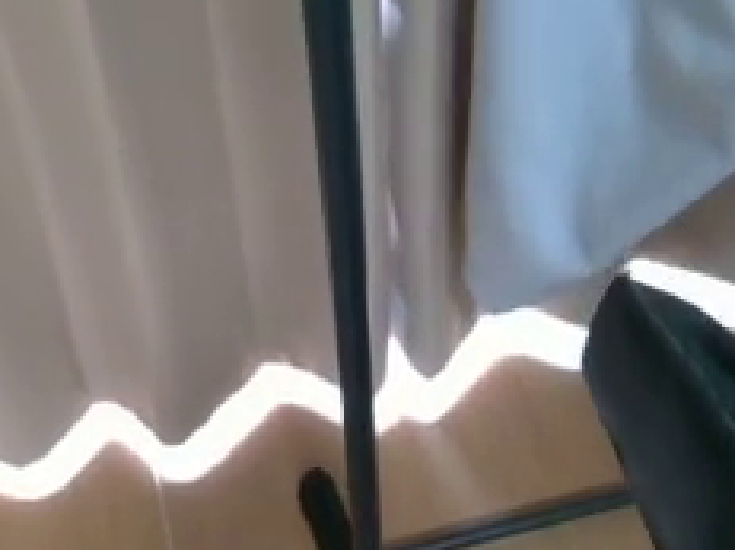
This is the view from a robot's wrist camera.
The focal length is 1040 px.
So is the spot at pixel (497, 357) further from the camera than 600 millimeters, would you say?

yes

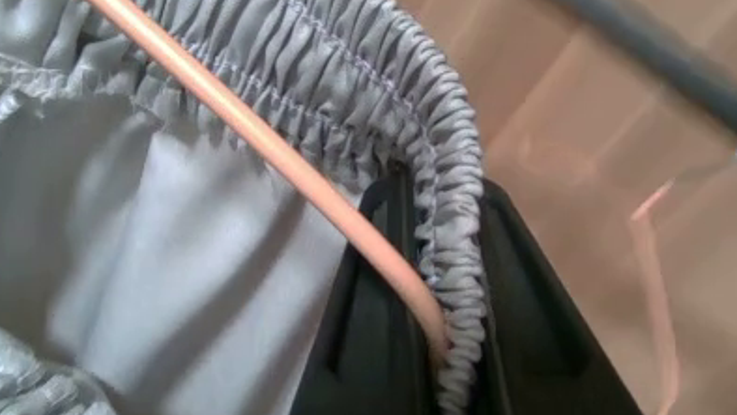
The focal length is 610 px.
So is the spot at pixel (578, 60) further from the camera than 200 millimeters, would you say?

yes

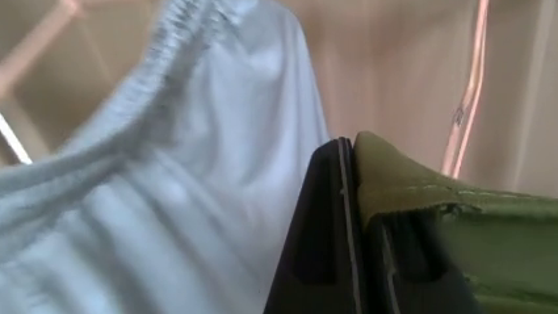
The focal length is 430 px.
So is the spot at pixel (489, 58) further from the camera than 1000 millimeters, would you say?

no

